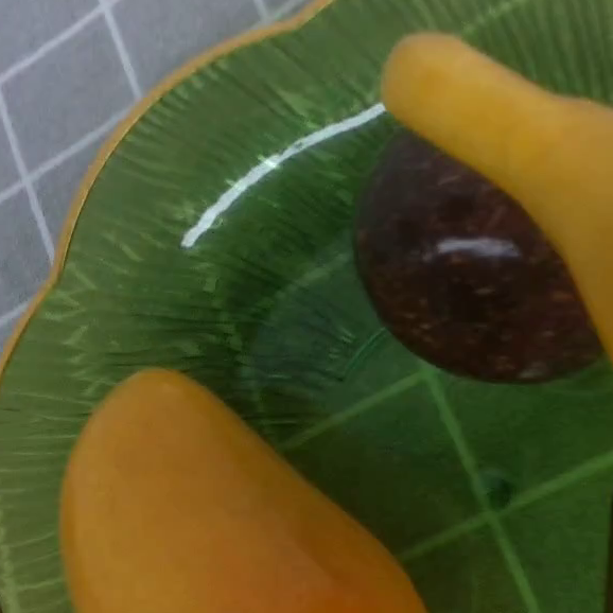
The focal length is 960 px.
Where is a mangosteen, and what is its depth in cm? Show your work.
Location: (463, 278)
Opposite edges: (361, 196), (581, 368)
Span in pixels = √((581 − 361)² + (368 − 196)²) = 279 px
Actual span ≈ 6.4 cm
Distance from the camera = focal length × actual span ÷ span in pixels = 960 × 6.4 ÷ 279 = 22.0 cm
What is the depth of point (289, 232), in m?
0.27
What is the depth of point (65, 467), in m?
0.26
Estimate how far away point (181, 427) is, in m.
0.23
